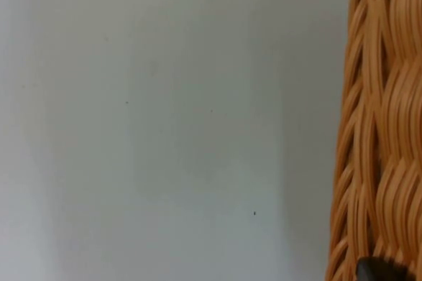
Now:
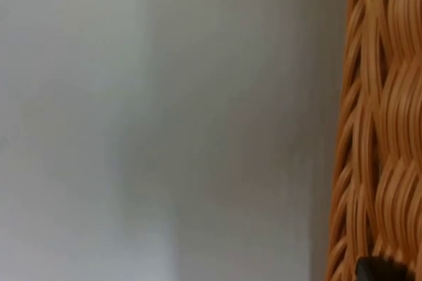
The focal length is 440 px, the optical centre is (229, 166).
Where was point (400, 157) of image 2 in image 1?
moved
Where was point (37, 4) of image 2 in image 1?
out of view
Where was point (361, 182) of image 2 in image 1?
moved
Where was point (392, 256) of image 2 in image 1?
moved
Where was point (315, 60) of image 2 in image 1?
out of view
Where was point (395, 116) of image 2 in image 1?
moved
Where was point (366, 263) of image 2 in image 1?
on the gripper
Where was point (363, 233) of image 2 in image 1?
moved
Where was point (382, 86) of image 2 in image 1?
moved
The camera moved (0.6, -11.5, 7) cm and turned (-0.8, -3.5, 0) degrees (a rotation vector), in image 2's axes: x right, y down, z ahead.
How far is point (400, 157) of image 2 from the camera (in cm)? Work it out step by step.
In image 1: it moved, so can't triangulate
Estimated depth: about 12.1 cm
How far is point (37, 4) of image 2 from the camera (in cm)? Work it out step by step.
In image 1: out of view, so can't triangulate
Estimated depth: about 14.1 cm
